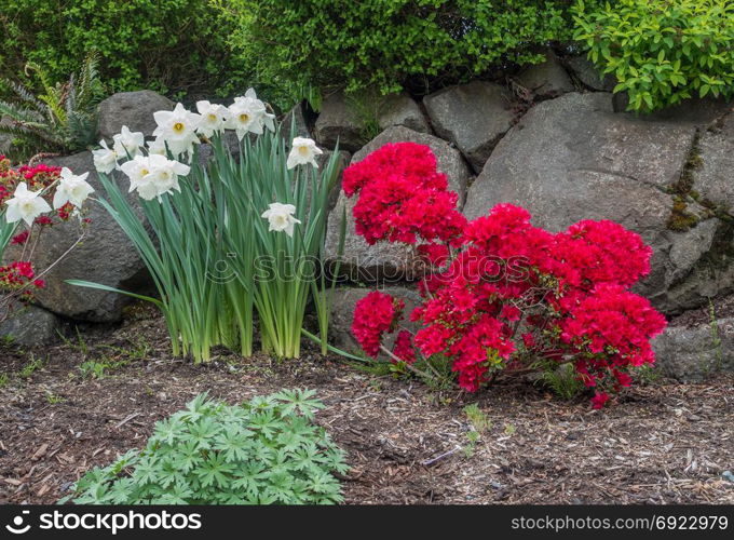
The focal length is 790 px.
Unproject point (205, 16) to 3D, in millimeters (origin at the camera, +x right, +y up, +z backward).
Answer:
(-1103, 1729, -5383)

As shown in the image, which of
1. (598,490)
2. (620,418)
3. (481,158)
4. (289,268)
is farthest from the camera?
(481,158)

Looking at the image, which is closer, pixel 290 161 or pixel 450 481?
pixel 450 481

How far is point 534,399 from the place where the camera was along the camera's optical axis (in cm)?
347

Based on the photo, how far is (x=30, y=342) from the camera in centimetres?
446

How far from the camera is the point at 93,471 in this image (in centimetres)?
239

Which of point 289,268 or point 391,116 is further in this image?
point 391,116

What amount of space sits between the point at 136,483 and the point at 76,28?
380cm

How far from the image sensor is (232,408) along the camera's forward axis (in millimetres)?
2326

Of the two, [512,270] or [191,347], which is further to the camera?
[191,347]

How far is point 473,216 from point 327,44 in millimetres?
1249

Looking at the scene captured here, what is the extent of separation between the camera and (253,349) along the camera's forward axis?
415 cm

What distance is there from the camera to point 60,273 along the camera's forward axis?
448 cm

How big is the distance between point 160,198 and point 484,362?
1587 mm

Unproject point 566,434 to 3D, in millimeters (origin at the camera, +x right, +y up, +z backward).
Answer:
(759, -628, -3004)

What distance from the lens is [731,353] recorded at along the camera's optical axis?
371 centimetres

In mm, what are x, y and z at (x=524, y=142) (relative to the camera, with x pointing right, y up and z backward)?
(879, 716, -4410)

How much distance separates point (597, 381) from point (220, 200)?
1949 mm

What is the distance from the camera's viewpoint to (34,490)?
2572mm

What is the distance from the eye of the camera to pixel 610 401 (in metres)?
3.37

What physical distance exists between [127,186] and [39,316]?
2.96 feet

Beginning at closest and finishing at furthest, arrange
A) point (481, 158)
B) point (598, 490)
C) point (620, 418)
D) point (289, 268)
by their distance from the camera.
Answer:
point (598, 490), point (620, 418), point (289, 268), point (481, 158)

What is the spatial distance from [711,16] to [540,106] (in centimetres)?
99
